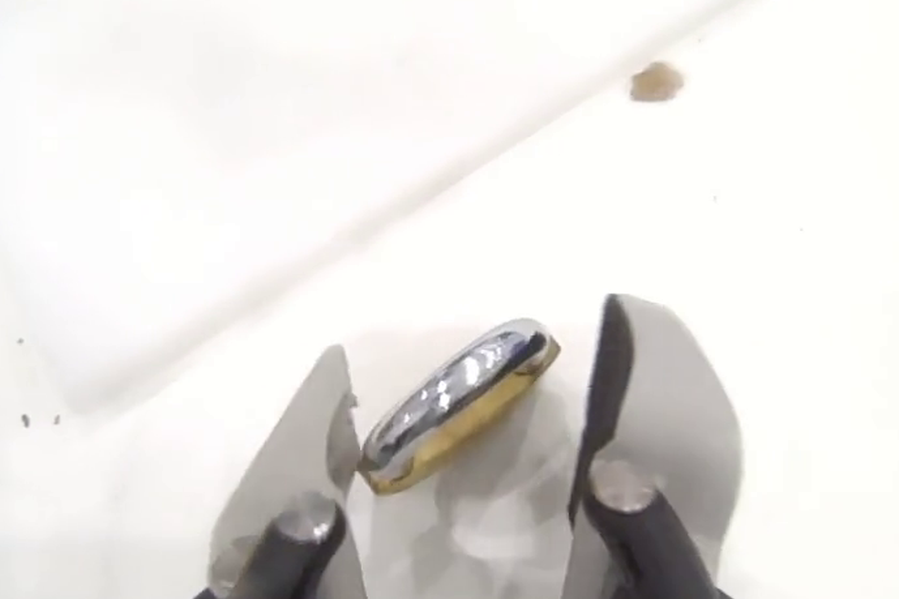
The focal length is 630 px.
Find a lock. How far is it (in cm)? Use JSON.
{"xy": [457, 397], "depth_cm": 11.0}
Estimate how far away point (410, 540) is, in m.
0.148
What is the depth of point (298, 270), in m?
0.157
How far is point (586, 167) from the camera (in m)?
0.162
